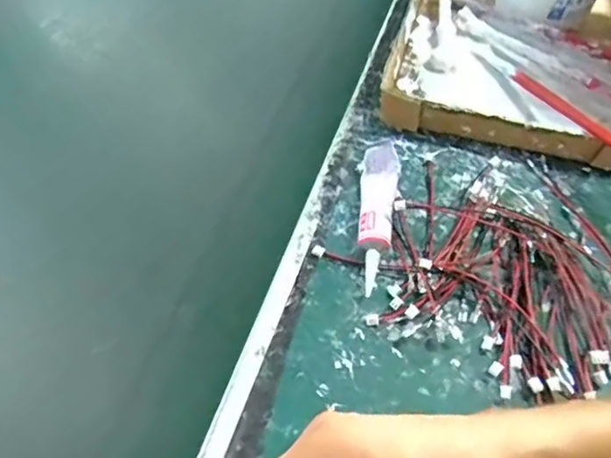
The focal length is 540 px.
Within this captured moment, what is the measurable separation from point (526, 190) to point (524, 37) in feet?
0.70

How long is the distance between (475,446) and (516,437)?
2.3 cm

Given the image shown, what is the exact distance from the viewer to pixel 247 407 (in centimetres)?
35.6

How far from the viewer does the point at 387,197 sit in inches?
17.64

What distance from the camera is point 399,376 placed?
35.8 centimetres

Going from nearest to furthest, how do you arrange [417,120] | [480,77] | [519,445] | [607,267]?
[519,445] < [607,267] < [417,120] < [480,77]

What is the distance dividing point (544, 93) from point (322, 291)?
28.1cm

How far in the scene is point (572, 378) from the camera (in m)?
0.34

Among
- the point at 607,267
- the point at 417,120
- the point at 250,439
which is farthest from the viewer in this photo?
the point at 417,120

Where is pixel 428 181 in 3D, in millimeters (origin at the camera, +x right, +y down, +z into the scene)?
(106, -41, 454)

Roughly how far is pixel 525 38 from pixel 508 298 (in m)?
0.33

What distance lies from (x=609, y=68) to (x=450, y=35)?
0.555 feet

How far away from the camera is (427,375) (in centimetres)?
35.8

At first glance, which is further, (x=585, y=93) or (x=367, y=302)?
(x=585, y=93)

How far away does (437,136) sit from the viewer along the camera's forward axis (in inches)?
19.11

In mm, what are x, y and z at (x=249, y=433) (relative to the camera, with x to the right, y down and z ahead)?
(-35, 130, 346)

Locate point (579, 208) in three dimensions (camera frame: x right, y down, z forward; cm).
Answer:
(22.7, -1.7, 42.8)

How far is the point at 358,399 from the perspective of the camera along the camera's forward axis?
35.1cm

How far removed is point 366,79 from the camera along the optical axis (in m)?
0.54

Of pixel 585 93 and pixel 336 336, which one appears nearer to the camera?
pixel 336 336

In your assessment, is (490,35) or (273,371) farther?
(490,35)

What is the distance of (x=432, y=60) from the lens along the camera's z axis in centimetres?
53.7

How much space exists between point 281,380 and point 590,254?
9.80 inches
